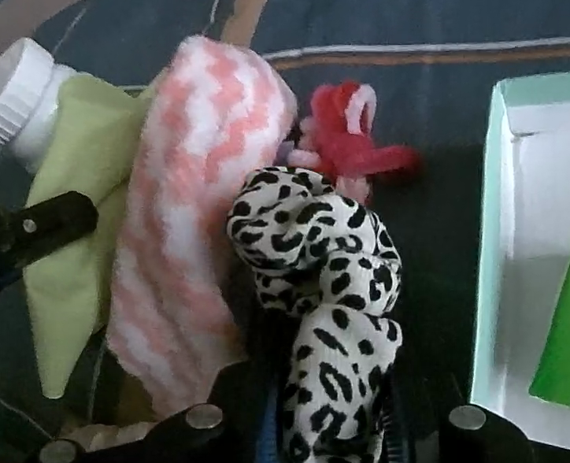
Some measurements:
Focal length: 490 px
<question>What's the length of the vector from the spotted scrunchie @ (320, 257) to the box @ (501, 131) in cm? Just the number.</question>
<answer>6.9</answer>
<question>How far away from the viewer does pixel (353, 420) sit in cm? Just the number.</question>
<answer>9.1</answer>
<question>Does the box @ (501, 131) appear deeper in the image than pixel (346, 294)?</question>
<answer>Yep.</answer>
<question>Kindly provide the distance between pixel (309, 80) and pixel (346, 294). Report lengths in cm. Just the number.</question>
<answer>12.8</answer>
